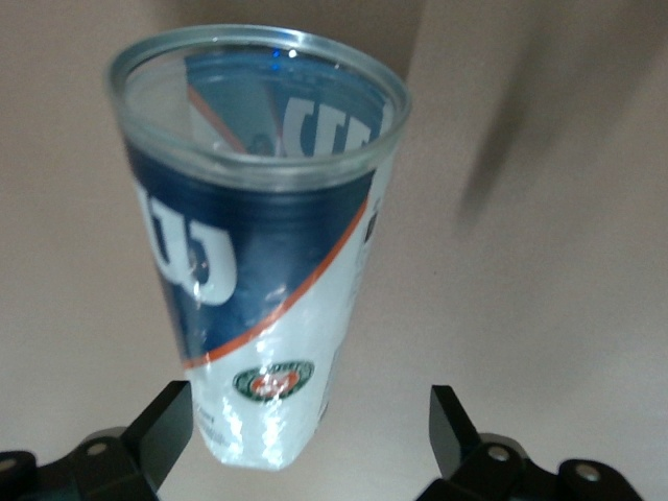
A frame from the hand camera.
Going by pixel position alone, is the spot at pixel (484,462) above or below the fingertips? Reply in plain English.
In the 2D image, the spot at pixel (484,462) is below the fingertips.
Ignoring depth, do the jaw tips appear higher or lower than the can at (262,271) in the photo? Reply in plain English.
The jaw tips are lower in the photo.
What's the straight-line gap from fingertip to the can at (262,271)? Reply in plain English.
The can at (262,271) lies roughly 8.8 centimetres from the fingertips.
